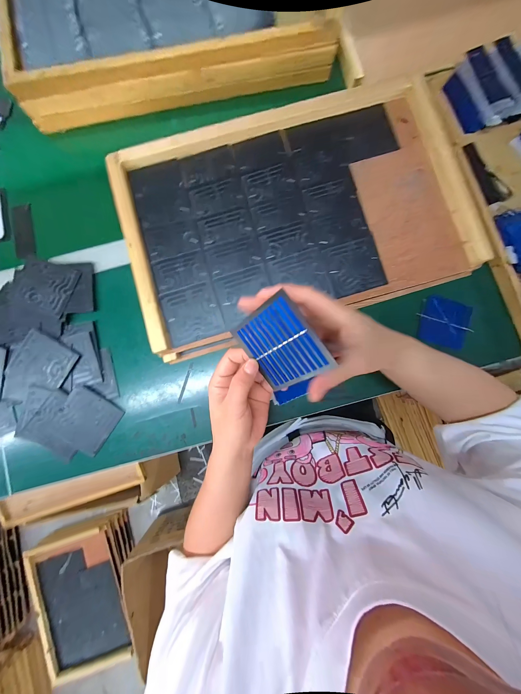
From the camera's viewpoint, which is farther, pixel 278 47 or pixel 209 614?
pixel 278 47

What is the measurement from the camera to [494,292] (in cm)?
34.6

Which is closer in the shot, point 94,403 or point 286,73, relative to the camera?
point 94,403

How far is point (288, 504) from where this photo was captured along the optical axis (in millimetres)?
265

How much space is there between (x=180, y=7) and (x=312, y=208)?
1.230ft

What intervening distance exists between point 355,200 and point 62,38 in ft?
1.666

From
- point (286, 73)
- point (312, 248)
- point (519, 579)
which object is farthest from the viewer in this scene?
point (286, 73)

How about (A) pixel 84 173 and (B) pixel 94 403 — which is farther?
(A) pixel 84 173

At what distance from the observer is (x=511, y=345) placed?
13.57 inches

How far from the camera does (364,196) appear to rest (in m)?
0.335

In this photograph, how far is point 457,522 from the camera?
197 mm

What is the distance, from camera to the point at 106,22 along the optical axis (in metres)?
0.352

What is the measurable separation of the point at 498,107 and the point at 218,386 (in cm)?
57.6

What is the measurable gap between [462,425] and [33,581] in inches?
58.02

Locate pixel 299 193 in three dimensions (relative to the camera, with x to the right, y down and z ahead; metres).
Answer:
(0.057, -0.227, 0.337)

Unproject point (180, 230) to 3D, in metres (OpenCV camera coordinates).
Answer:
(-0.117, -0.170, 0.334)

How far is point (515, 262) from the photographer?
0.333 m

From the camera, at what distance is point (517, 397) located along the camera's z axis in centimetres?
28.0

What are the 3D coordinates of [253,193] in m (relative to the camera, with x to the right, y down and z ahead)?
(-0.010, -0.228, 0.339)

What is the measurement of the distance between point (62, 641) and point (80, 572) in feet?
0.751

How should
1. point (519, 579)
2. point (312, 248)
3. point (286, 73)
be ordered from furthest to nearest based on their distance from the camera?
point (286, 73)
point (312, 248)
point (519, 579)

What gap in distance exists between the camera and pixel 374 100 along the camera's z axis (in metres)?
0.347

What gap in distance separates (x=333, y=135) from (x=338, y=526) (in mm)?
511
